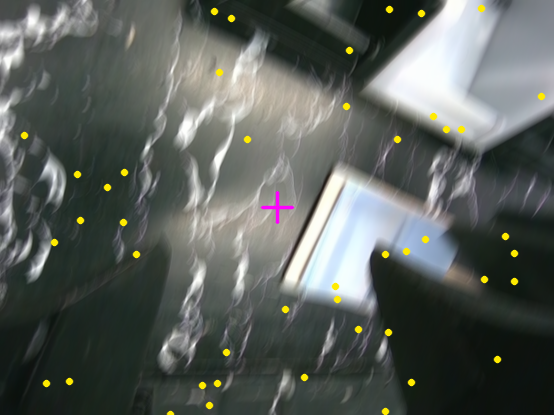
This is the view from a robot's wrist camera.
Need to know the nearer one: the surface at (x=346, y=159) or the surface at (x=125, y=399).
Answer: the surface at (x=125, y=399)
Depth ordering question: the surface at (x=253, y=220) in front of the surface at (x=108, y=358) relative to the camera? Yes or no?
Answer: No
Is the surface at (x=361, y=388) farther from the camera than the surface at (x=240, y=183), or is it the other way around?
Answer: That's the surface at (x=361, y=388).
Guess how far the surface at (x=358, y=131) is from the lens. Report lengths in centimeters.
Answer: The surface at (x=358, y=131) sits about 26.5 cm away.
